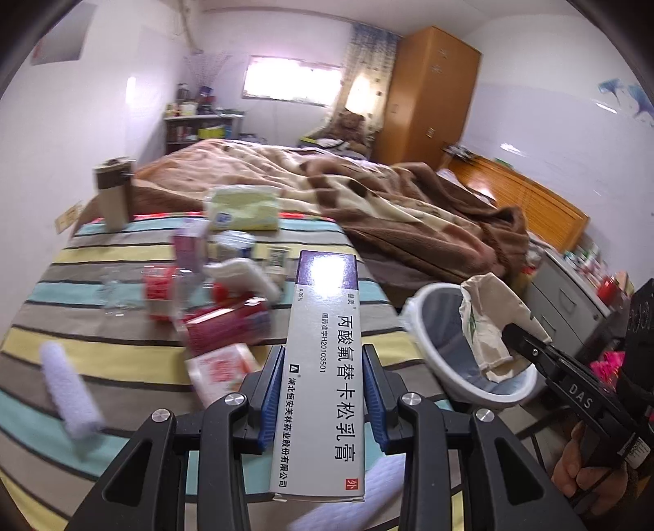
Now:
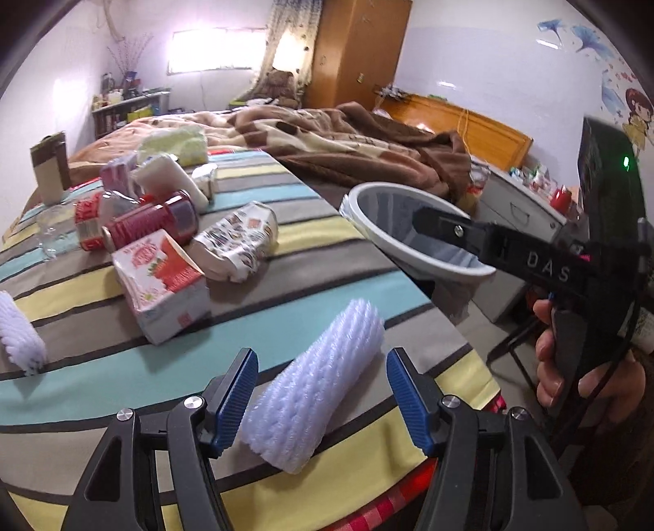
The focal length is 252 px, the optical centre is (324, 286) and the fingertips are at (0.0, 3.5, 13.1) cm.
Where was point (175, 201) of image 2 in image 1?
[251, 309]
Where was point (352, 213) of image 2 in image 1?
[413, 322]
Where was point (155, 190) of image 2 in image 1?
[230, 287]
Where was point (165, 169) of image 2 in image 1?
[243, 276]
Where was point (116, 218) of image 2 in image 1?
[192, 319]
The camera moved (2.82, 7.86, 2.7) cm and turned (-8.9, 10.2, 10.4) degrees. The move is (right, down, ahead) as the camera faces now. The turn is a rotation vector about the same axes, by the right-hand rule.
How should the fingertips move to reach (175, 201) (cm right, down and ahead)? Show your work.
In image 1: (251, 309)
Lens distortion: too large to triangulate
Depth ≈ 18.4 cm
Right of the camera ≈ -13.0 cm
Down from the camera ≈ -7.4 cm
From the fingertips = (right, down, depth) − fingertips = (-13.0, -7.4, 18.4) − (0.0, 3.5, 13.1) = (-13.0, -10.9, 5.3) cm
If I closed now, would that point be between the fingertips? no
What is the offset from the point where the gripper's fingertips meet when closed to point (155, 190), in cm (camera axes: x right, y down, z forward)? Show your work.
In image 1: (230, 287)
Lens distortion: too large to triangulate
Depth ≈ 18.3 cm
Right of the camera ≈ -15.8 cm
Down from the camera ≈ -8.9 cm
From the fingertips = (right, down, depth) − fingertips = (-15.8, -8.9, 18.3) − (0.0, 3.5, 13.1) = (-15.8, -12.4, 5.2) cm
If I closed now, would that point be between the fingertips? no
